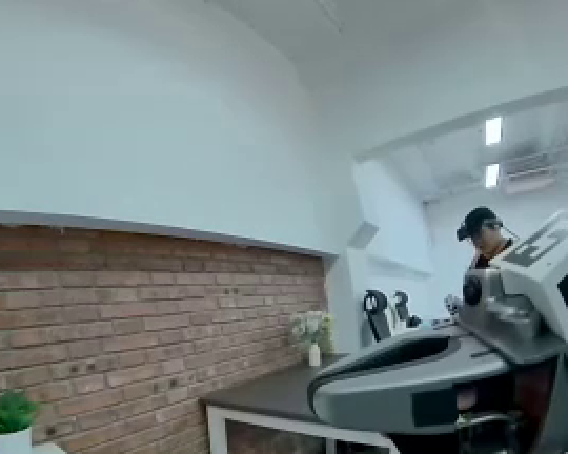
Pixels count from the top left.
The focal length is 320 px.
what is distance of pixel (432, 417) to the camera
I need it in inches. 5.7 inches
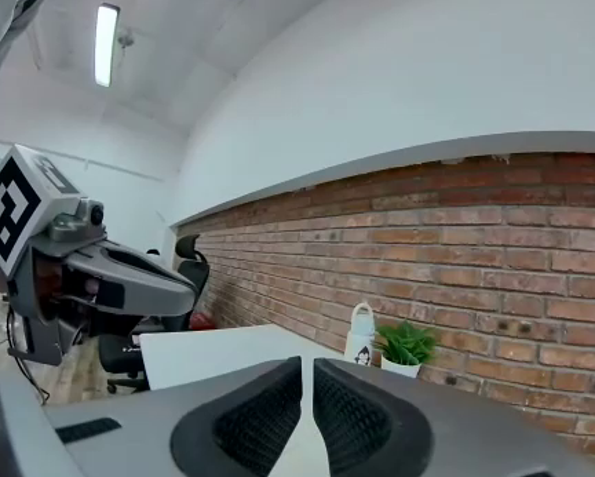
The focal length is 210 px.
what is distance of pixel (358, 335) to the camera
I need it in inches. 22.0 inches
